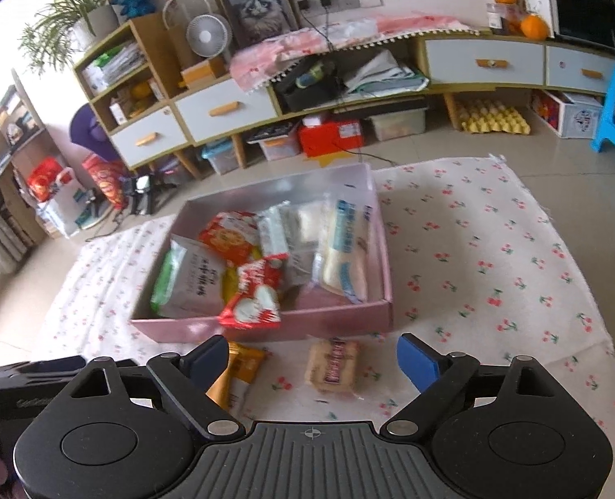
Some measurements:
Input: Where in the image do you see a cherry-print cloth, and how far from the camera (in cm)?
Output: (496, 269), 23.8 cm
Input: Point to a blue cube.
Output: I don't see the blue cube anywhere in the frame.
